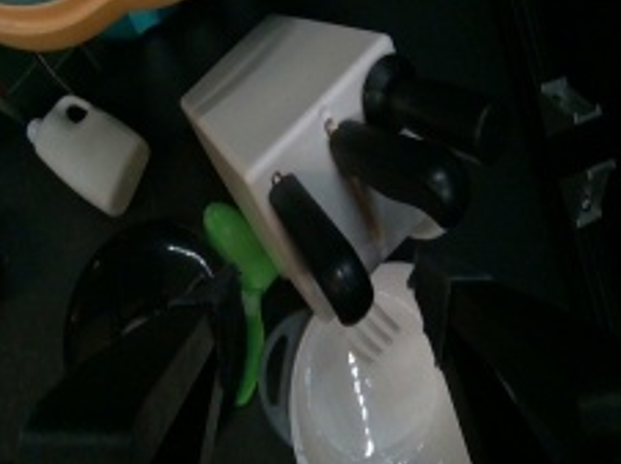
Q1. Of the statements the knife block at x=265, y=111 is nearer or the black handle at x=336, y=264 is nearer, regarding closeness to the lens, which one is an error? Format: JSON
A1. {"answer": "the knife block is nearer"}

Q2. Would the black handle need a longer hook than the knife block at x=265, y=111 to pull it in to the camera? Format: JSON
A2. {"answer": "no"}

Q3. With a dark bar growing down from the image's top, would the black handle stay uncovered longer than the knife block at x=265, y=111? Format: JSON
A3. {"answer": "yes"}

